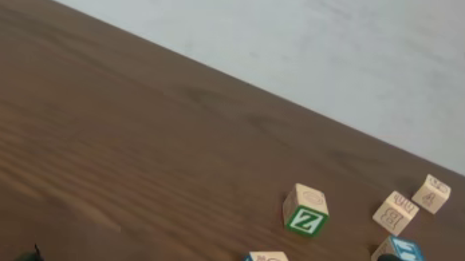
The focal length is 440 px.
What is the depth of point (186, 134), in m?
0.453
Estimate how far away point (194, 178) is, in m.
0.397
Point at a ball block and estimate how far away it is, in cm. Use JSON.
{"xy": [395, 214], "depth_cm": 43.5}
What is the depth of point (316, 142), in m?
0.548
